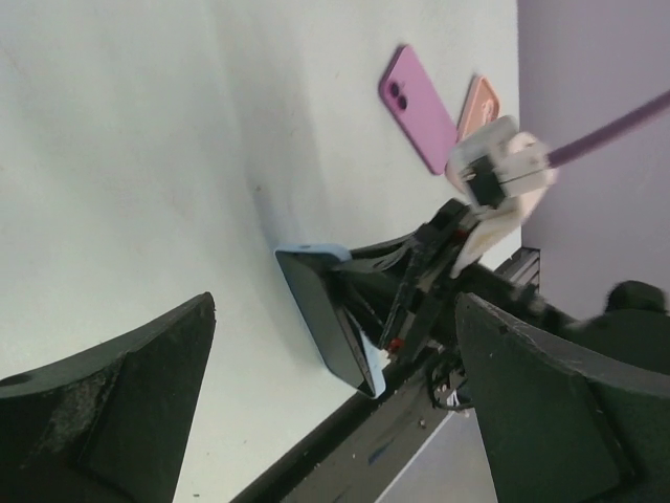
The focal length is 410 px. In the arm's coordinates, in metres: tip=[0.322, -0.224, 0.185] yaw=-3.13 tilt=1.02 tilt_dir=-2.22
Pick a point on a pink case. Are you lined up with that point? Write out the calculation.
Pink case: pixel (426, 123)
Spot straight below the gripper: (151, 255)
Error right in the image ≈ 0.314 m
Error up in the image ≈ 0.120 m
Image right, in the arm's axes = (cos(yaw), sin(yaw)) = (cos(-3.13), sin(-3.13)) = (-1.000, -0.012)
Image up, in the arm's axes = (-sin(yaw), cos(yaw)) = (0.012, -1.000)
Move = error right * image right + error up * image up = 0.314 * (-1.000, -0.012) + 0.120 * (0.012, -1.000) = (-0.313, -0.124) m
New position = tip + move = (0.322, -0.224) + (-0.313, -0.124) = (0.009, -0.348) m
Distance to move = sqrt((-0.313)^2 + (-0.124)^2) = 0.337 m
Lined up (within 0.02 m)? 0.337 >= 0.02, so no
